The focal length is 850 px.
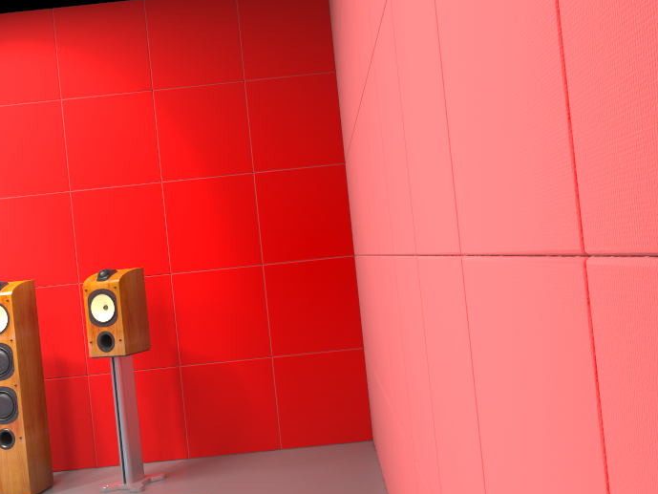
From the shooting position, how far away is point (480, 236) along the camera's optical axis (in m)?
0.93

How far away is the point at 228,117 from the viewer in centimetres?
457

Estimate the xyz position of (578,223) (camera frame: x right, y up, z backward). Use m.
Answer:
(0.17, 0.02, -0.58)

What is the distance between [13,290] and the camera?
4.03 m

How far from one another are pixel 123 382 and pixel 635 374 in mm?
3793

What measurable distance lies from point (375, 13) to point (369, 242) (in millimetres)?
1278

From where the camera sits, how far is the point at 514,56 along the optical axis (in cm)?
70

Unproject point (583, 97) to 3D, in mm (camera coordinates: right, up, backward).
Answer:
(161, 94, -539)

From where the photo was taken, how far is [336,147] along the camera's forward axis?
4573mm

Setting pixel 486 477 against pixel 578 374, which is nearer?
pixel 578 374

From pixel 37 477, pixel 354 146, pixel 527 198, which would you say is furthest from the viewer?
pixel 37 477

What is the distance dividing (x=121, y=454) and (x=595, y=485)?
3740 mm

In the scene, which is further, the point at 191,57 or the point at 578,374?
the point at 191,57

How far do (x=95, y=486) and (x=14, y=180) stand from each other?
1.69 metres

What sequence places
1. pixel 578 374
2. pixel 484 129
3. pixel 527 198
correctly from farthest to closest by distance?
pixel 484 129, pixel 527 198, pixel 578 374

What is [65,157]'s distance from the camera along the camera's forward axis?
4.56m

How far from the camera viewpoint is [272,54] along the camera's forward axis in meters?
4.58

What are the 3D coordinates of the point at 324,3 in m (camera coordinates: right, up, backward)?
(-0.03, 1.32, -4.58)

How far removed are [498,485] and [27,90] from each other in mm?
4182

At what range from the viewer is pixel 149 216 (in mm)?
4563

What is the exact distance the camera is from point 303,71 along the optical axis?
458cm

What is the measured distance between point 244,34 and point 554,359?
13.6 feet
